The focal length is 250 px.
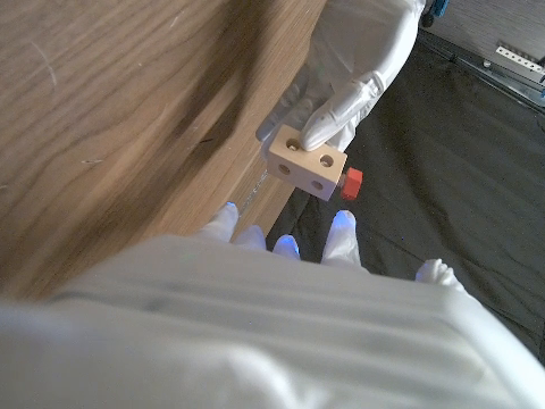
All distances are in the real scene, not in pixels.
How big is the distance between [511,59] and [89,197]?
2.409 meters

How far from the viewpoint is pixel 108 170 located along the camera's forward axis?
0.205 metres

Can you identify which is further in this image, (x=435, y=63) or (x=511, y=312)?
(x=435, y=63)

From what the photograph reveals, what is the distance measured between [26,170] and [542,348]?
1.007 metres

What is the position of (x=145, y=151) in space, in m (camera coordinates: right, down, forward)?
(-0.100, -0.039, 0.226)

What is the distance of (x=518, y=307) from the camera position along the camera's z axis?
59.7 centimetres

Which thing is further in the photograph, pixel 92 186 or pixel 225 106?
pixel 225 106

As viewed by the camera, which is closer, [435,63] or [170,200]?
[170,200]

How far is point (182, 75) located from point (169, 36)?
0.092ft

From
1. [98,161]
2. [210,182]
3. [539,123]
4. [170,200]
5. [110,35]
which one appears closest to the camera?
[110,35]

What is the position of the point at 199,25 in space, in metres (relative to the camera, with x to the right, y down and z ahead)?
(-0.055, -0.129, 0.214)

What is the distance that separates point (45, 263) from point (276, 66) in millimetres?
295

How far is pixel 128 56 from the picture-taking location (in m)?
0.180

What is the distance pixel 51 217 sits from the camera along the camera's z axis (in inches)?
7.32

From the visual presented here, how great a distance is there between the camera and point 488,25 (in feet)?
5.039

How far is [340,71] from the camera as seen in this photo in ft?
0.724

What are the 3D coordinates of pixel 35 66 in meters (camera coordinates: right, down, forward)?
(-0.114, -0.062, 0.146)

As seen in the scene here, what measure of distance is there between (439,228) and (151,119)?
2.519 ft

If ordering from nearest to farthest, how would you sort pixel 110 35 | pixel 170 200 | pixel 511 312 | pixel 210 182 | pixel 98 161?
pixel 110 35, pixel 98 161, pixel 170 200, pixel 210 182, pixel 511 312

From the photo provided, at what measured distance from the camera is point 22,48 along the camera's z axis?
5.48 inches

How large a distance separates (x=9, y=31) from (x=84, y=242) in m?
0.130

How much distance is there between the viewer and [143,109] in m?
0.206

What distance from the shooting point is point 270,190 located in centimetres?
54.9
